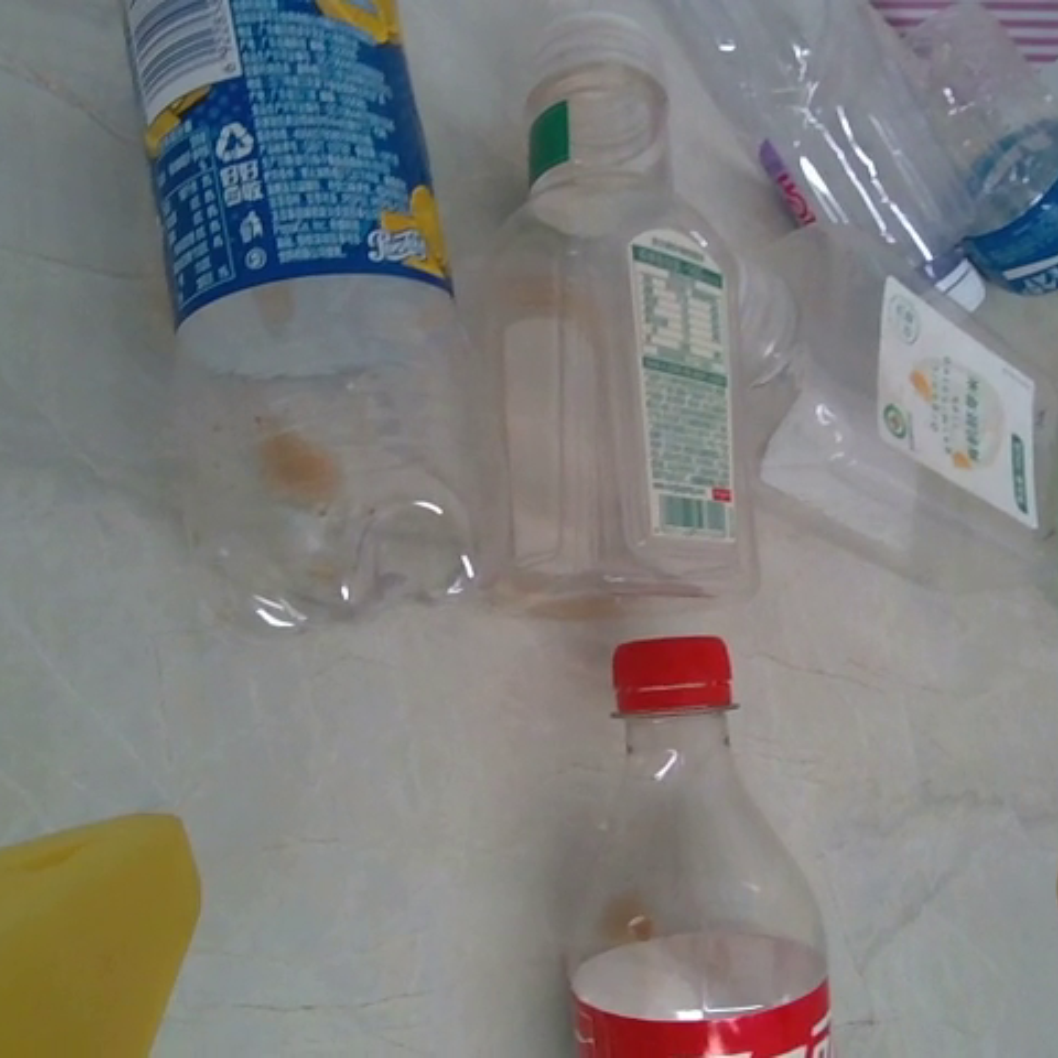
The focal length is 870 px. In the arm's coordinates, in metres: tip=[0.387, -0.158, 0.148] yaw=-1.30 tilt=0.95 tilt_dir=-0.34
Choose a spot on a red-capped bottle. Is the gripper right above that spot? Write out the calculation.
Red-capped bottle: at (688, 884)
Going straight down, the gripper lands at: (266, 817)
Error right in the image ≈ 0.086 m
Error up in the image ≈ -0.017 m
Image right, in the arm's axes = (cos(yaw), sin(yaw)) = (cos(-1.30), sin(-1.30)) = (0.267, -0.964)
Image up, in the arm's axes = (-sin(yaw), cos(yaw)) = (0.964, 0.267)
Move = error right × image right + error up × image up = 0.086 × (0.267, -0.964) + (-0.017) × (0.964, 0.267) = (0.007, -0.087) m
New position = tip + move = (0.387, -0.158) + (0.007, -0.087) = (0.394, -0.245) m
Distance to move = √(0.007² + (-0.087)²) = 0.087 m
Lined up (within 0.02 m)? 0.087 ≥ 0.02, so no
